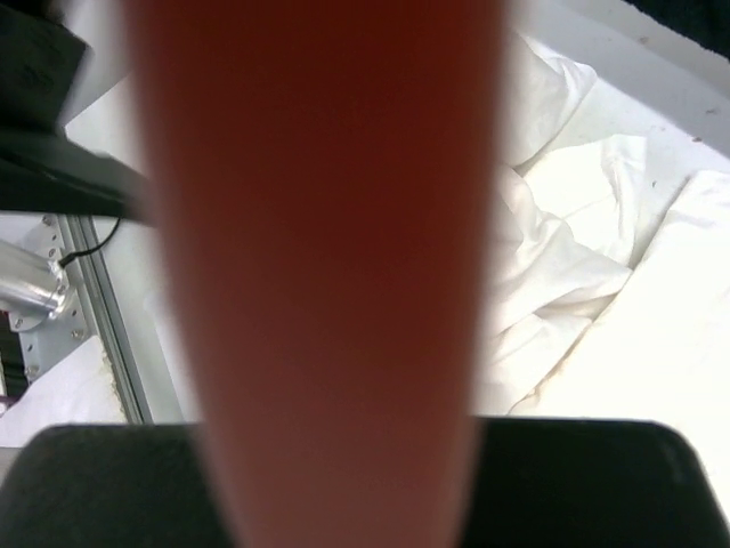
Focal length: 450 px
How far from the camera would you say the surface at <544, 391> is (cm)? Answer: Close to 25.1 cm.
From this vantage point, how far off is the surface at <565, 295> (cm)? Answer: The depth is 25.8 cm.
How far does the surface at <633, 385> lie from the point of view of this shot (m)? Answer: Roughly 0.247 m from the viewpoint.
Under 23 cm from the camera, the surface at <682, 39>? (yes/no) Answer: No
